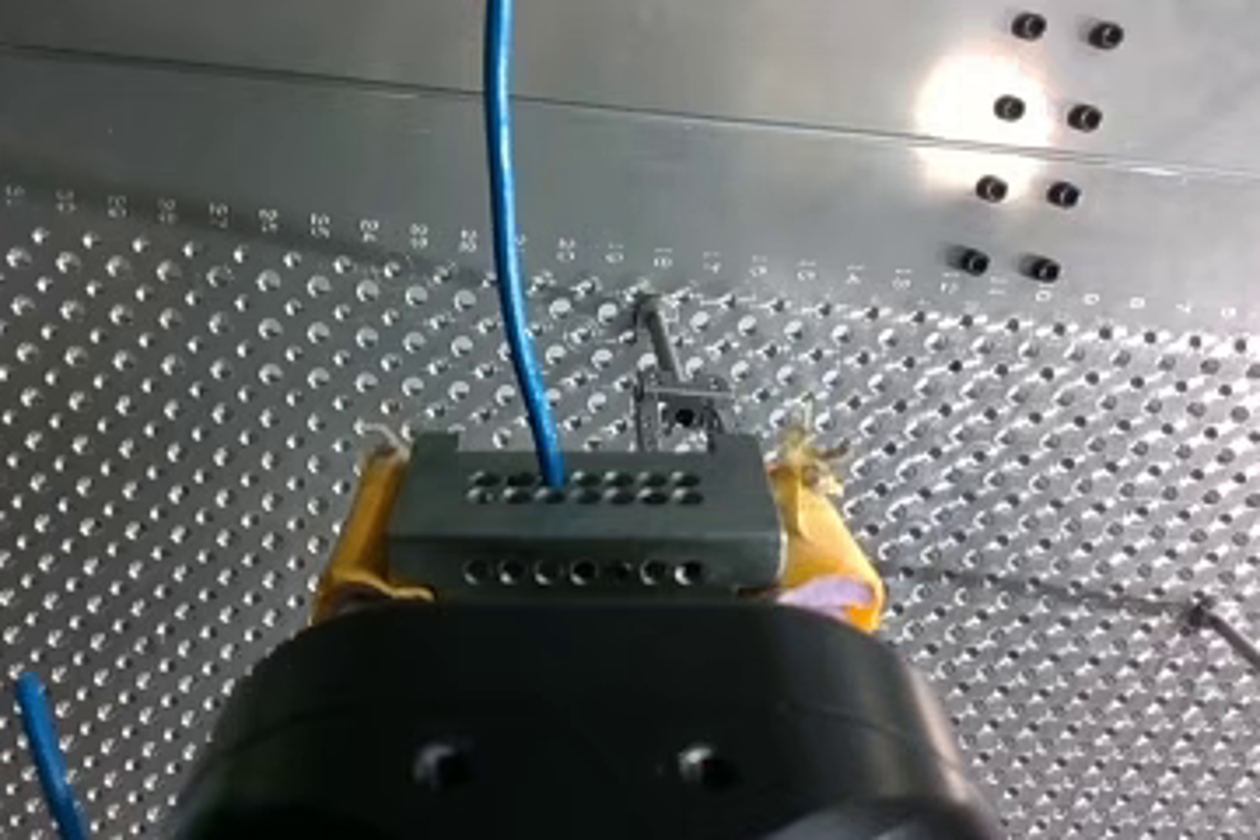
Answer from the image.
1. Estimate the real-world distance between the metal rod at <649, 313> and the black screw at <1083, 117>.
18.6 centimeters
